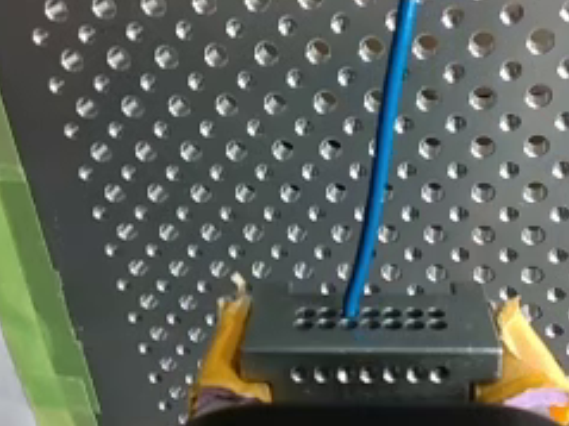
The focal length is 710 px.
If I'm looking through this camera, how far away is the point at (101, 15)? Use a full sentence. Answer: Measured from the camera, the point at (101, 15) is 283 millimetres away.
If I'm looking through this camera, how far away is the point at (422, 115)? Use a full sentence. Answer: Measured from the camera, the point at (422, 115) is 269 millimetres away.
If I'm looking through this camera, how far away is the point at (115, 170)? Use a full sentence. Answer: Measured from the camera, the point at (115, 170) is 319 millimetres away.
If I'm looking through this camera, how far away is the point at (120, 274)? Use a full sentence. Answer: Measured from the camera, the point at (120, 274) is 351 millimetres away.
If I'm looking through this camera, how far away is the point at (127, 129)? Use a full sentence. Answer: Measured from the camera, the point at (127, 129) is 307 millimetres away.
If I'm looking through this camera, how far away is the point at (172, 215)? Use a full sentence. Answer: Measured from the camera, the point at (172, 215) is 324 millimetres away.
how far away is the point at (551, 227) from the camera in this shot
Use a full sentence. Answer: The point at (551, 227) has a depth from the camera of 280 millimetres.
